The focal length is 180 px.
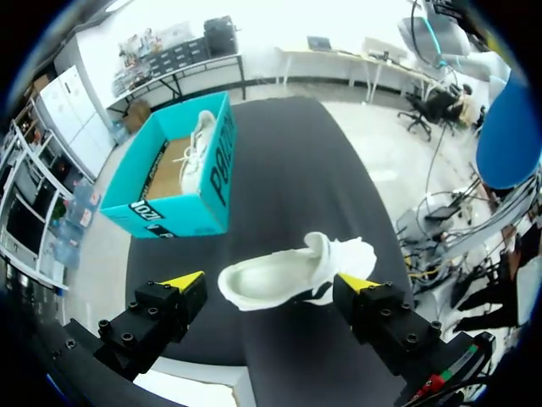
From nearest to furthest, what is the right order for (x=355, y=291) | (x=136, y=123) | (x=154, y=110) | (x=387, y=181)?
1. (x=355, y=291)
2. (x=387, y=181)
3. (x=136, y=123)
4. (x=154, y=110)

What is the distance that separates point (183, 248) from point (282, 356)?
0.320 meters

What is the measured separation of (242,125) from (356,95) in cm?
279.1

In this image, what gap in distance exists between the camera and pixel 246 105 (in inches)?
27.00

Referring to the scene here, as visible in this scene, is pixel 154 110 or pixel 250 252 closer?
pixel 250 252

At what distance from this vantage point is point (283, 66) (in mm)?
2229

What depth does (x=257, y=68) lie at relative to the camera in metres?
2.221

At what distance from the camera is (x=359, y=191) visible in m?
0.431

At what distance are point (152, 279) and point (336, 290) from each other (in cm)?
42.2

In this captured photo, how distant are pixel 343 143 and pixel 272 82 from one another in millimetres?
2761

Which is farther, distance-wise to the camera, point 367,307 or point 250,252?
point 250,252

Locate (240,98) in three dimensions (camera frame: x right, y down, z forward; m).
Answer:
(-0.475, -1.673, 2.332)

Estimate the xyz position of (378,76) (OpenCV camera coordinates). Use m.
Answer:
(1.645, -2.046, 1.835)

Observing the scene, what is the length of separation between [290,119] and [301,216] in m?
0.407

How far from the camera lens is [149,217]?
0.977 feet

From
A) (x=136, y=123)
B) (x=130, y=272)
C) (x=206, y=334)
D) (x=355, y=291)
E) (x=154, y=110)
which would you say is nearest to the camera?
(x=355, y=291)

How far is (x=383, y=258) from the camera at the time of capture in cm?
33.8

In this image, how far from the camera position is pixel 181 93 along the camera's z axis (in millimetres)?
2332

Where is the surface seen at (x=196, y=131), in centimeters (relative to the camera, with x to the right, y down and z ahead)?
(-21.9, -22.1, 44.9)

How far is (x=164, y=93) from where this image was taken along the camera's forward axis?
222.5cm

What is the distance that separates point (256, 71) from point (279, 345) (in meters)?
3.204

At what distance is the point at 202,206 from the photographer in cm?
28.4
